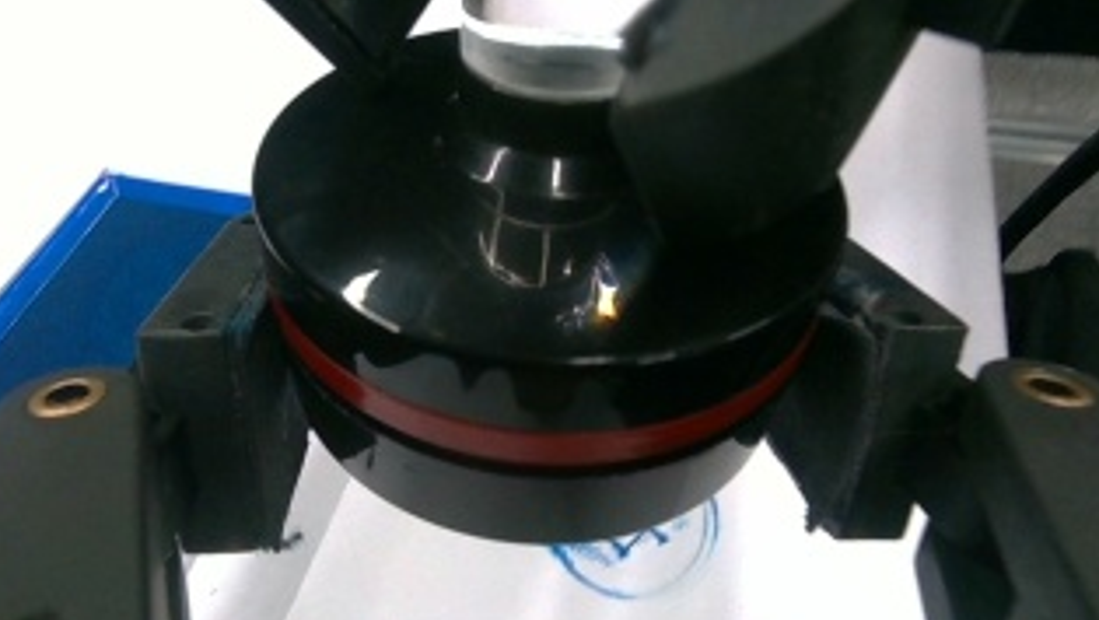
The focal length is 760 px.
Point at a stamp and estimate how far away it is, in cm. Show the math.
Location: (635, 565)
Endpoints: (574, 580), (715, 538)
Span in pixels = sqrt((715 - 574)**2 + (580 - 538)**2) = 147 px
Real span ~ 3.4 cm
Depth = focal length * real span / span in pixels = 760 * 3.4 / 147 = 17.6 cm
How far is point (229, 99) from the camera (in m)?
0.299
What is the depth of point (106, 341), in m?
0.210
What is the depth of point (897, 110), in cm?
25.3
